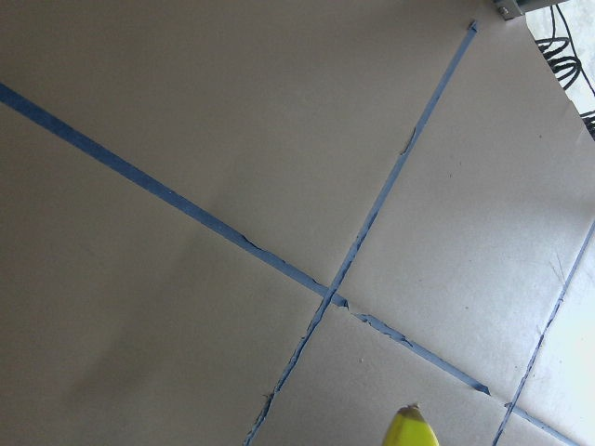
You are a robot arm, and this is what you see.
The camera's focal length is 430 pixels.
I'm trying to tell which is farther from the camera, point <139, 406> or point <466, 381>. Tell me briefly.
It would be point <466, 381>.

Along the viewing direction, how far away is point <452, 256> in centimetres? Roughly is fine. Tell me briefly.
Close to 51 centimeters.

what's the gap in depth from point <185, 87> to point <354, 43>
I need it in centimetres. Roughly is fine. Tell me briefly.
Estimated 7 centimeters.

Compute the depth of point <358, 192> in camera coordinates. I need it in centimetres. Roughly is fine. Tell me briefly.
It's 42 centimeters away.

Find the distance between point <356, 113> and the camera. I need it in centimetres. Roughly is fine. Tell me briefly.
That's 41 centimeters.

